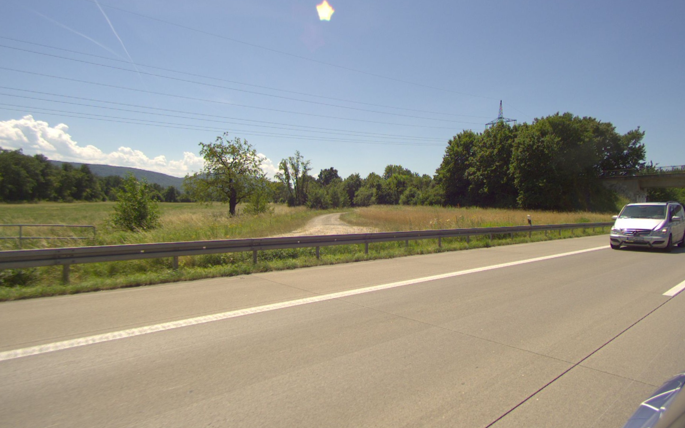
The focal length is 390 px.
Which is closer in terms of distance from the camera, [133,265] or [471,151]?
[133,265]

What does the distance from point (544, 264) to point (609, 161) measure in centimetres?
7053

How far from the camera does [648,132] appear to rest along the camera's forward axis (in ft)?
218

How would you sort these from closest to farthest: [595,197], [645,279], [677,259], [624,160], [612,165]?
[645,279]
[677,259]
[595,197]
[624,160]
[612,165]

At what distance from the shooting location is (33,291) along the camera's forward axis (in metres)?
6.61

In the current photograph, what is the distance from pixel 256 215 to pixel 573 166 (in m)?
49.6

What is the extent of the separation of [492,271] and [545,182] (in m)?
53.9

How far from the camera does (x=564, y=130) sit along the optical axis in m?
58.1

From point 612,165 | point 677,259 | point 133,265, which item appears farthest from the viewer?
point 612,165

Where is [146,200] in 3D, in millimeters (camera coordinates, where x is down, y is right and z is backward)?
(-600, -9447, -18864)

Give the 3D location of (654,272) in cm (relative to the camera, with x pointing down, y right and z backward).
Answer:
(133, 736, -936)

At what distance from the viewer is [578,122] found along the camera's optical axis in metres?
57.8

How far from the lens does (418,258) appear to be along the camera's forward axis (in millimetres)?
11713

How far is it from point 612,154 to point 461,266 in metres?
76.0

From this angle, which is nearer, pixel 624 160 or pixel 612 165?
pixel 624 160

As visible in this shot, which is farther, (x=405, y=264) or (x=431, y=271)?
(x=405, y=264)

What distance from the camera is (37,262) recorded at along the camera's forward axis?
702 cm

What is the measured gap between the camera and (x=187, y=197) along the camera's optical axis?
41.9 meters

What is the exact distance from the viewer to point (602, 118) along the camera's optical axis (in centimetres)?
7077

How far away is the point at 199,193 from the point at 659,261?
1680 inches

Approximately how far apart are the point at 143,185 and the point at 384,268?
47.0 ft

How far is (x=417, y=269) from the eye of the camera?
380 inches

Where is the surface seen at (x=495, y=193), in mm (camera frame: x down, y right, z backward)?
(-3672, 27893, -71868)
